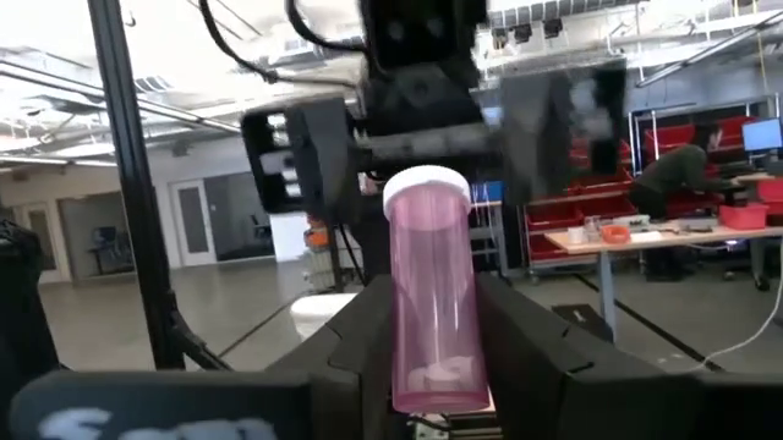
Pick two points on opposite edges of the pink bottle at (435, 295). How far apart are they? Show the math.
True size ≈ 6.8 cm
Edges: (430, 166), (441, 411)
Size in pixels = √((441 - 430)² + (411 - 166)²) = 245 px
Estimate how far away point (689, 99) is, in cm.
451.8
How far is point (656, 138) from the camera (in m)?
4.28
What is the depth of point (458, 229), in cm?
11.3
